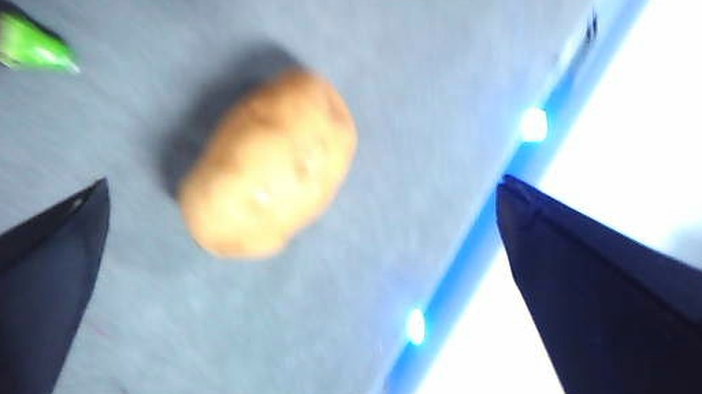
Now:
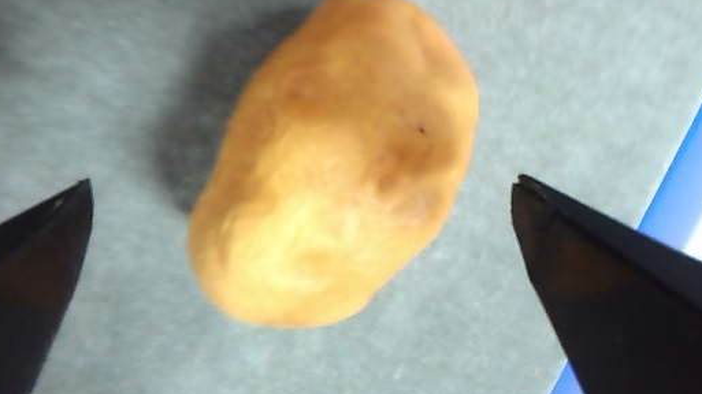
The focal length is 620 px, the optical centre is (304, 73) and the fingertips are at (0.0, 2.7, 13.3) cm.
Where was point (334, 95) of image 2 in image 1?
[280, 122]
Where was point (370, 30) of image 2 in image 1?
[303, 93]
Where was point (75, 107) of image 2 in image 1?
[122, 116]
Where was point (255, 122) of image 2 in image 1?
[236, 130]
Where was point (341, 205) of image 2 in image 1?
[276, 180]
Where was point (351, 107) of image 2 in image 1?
[289, 129]
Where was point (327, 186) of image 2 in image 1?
[271, 169]
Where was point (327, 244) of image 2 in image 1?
[266, 200]
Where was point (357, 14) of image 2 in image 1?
[298, 85]
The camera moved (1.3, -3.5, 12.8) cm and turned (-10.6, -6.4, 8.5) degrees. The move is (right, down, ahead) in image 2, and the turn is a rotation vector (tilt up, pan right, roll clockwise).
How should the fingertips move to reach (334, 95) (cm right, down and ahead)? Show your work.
Match in image 1: (280, 122)
Lens distortion: small
Corrected for the turn = (280, 122) rotated by (10.6, 6.4, -8.5) degrees = (348, 5)
Shift in y = 5 - 95 = -90 px
Pixels from centre = 5 - 73 = -68 px
Depth = (focal length × move down - pixels from centre × move ahead) / shift = (620 × (-3.5) - (-68) × 12.8) / (-90) = (-2170 - (-870.4)) / (-90) = -1299.6 / (-90) = 14.4 cm
Right of the camera = (x - centre x) × depth / focal length = (334 - 304) × 14.4 / 620 = 0.7 cm
Down from the camera = (y - centre y) × depth / focal length = (95 - 73) × 14.4 / 620 = 0.5 cm
Offset = (right, down, depth) - fingertips = (0.7, 0.5, 14.4) - (0.0, 2.7, 13.3) = (0.7, -2.2, 1.1) cm
Would closing now pinch that exact spot? no
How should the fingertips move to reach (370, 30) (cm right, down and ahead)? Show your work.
Match in image 1: (303, 93)
Lens distortion: small
Corrected for the turn = (303, 93) rotated by (10.6, 6.4, -8.5) degrees = (367, -28)
Shift in y = -28 - 30 = -58 px
Pixels from centre = -28 - 73 = -101 px
Depth = (focal length × move down - pixels from centre × move ahead) / shift = (620 × (-3.5) - (-101) × 12.8) / (-58) = (-2170 - (-1292.8)) / (-58) = -877.2 / (-58) = 15.1 cm
Right of the camera = (x - centre x) × depth / focal length = (370 - 304) × 15.1 / 620 = 1.6 cm
Down from the camera = (y - centre y) × depth / focal length = (30 - 73) × 15.1 / 620 = -1.0 cm
Offset = (right, down, depth) - fingertips = (1.6, -1.0, 15.1) - (0.0, 2.7, 13.3) = (1.6, -3.7, 1.8) cm
Would closing now pinch that exact spot? no
